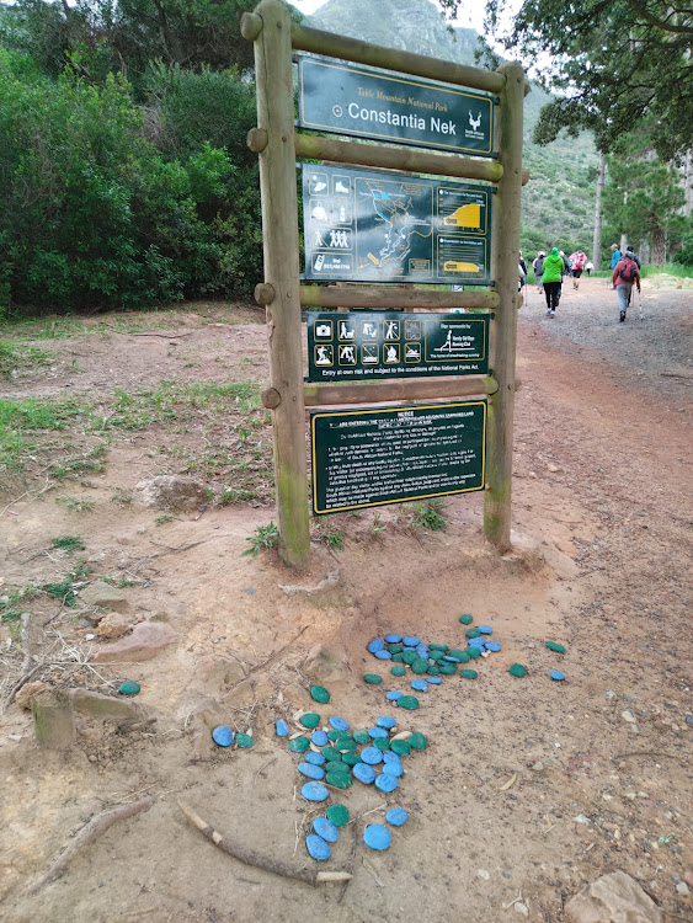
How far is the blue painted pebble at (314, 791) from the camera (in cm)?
238.5
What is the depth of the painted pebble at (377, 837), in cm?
223.6
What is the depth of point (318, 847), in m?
2.133
